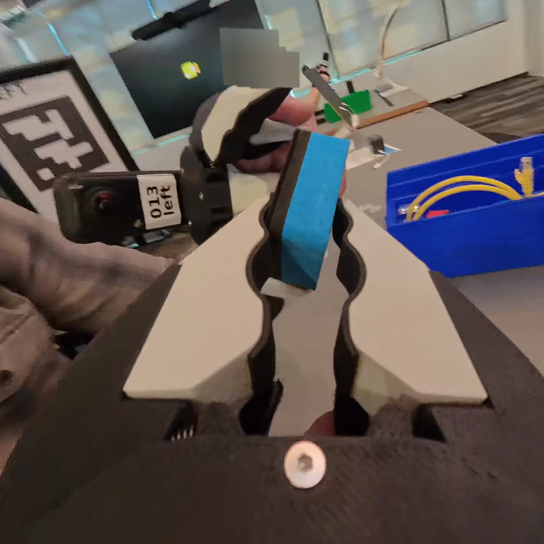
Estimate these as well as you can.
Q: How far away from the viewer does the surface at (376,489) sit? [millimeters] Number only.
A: 50
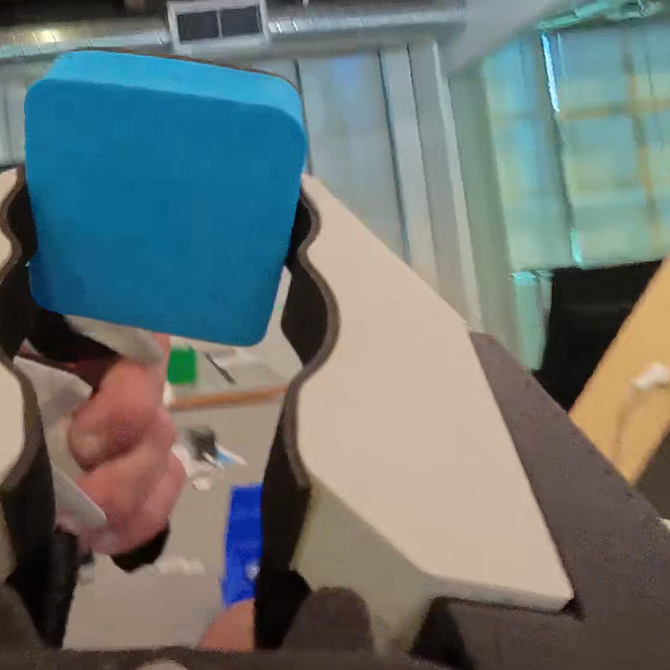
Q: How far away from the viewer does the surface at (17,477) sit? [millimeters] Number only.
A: 67
